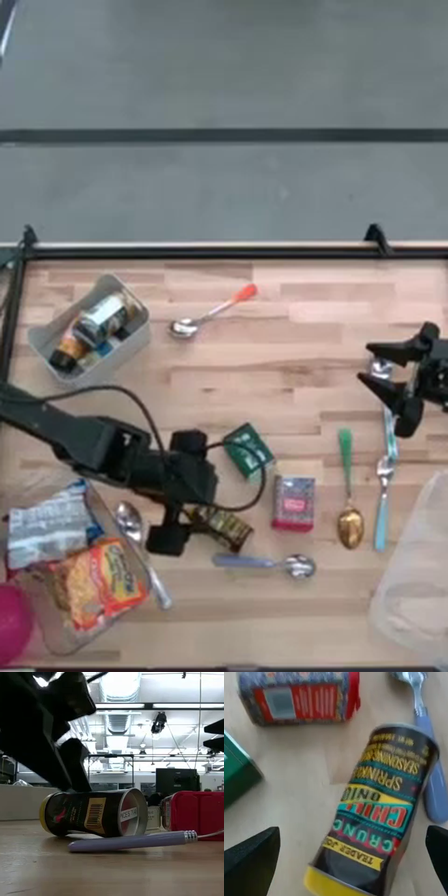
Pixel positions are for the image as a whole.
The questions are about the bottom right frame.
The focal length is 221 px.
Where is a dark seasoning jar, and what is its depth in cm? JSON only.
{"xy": [382, 825], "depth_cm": 11.6}
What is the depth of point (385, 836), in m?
0.114
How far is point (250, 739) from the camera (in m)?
0.182
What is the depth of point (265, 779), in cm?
17.2
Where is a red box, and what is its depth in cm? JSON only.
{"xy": [297, 696], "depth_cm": 16.0}
